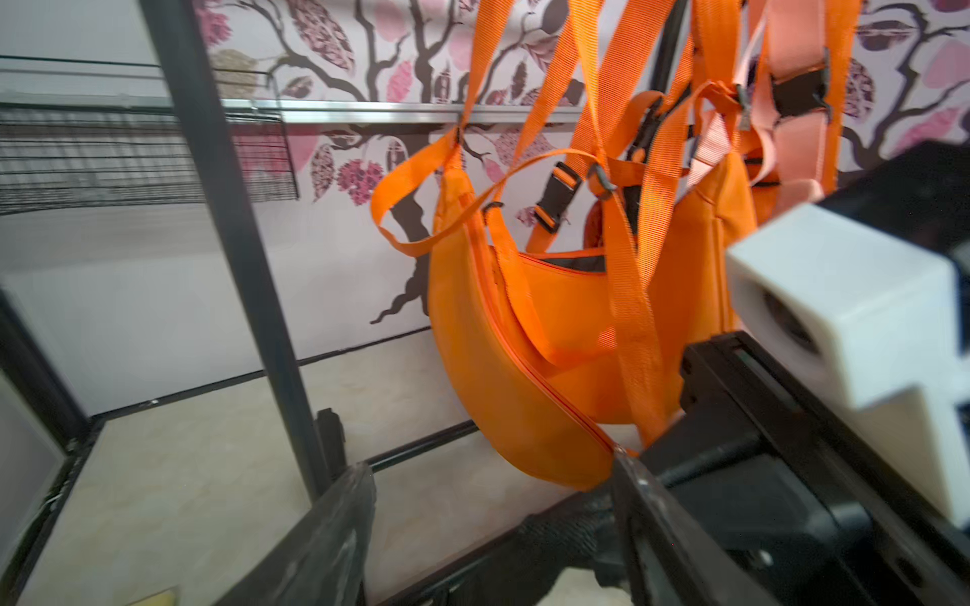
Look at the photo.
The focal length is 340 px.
Q1. my fingertips and the rack post located at (264, 314): how far apart?
Options: 3.2 in | 5.0 in | 12.7 in | 8.0 in
A1. 8.0 in

